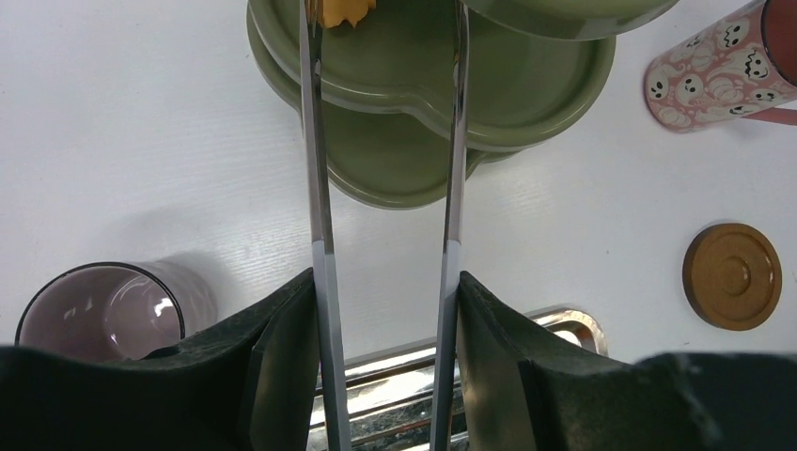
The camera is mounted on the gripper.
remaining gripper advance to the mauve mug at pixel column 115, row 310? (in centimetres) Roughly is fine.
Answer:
Approx. 6 centimetres.
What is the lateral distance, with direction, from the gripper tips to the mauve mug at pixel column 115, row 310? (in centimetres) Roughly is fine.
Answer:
Best guess: 22 centimetres to the left.
